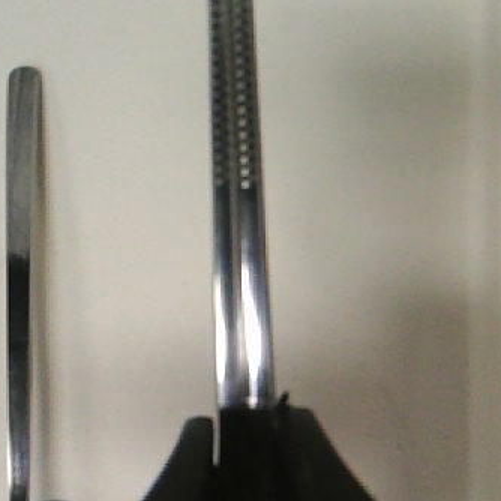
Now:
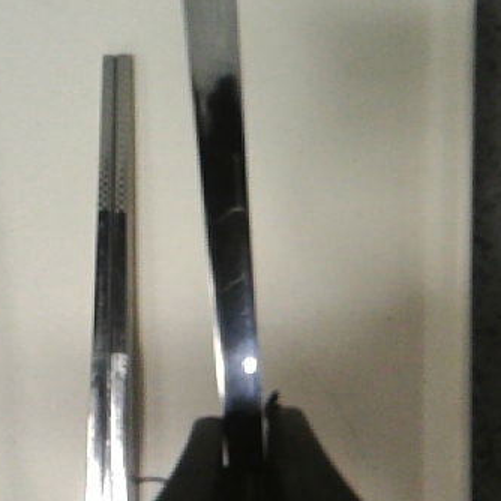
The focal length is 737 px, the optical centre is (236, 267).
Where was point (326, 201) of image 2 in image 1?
[375, 212]
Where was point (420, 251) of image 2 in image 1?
[464, 257]
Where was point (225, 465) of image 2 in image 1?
on the gripper
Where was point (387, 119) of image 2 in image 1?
[432, 136]
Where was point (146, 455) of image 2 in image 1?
hidden
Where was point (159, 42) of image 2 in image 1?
hidden
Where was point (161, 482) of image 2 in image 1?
hidden
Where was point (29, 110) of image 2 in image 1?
[102, 129]
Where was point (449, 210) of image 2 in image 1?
[491, 219]
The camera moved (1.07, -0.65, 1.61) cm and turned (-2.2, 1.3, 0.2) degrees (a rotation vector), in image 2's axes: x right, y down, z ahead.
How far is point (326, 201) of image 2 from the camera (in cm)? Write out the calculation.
In image 1: (375, 212)
Lens distortion: small
Corrected for the turn = (375, 212) rotated by (2.2, -1.3, -0.2) degrees = (358, 183)
Parallax in x = 358 - 326 = 32 px
Pixels from centre = 358 - 236 = 122 px
Depth = (focal length × move right - pixels from centre × move ahead) / parallax = (737 × 1.07 - 122 × 1.61) / 32 = (788.59 - 196.42) / 32 = 592.17 / 32 = 18.5 cm
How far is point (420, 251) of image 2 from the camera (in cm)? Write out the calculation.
In image 1: (464, 257)
Lens distortion: small
Corrected for the turn = (464, 257) rotated by (2.2, -1.3, -0.2) degrees = (446, 228)
Parallax in x = 446 - 420 = 26 px
Pixels from centre = 446 - 236 = 210 px
Depth = (focal length × move right - pixels from centre × move ahead) / parallax = (737 × 1.07 - 210 × 1.61) / 26 = (788.59 - 338.1) / 26 = 450.49 / 26 = 17.3 cm
